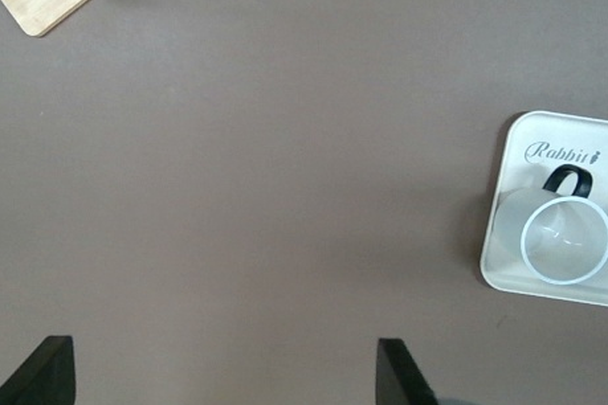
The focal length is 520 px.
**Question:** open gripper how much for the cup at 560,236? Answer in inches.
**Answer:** The width across the cup at 560,236 works out to 3.9 inches.

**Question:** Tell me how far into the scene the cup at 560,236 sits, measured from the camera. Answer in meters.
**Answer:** The cup at 560,236 appears at a camera distance of 0.614 meters.

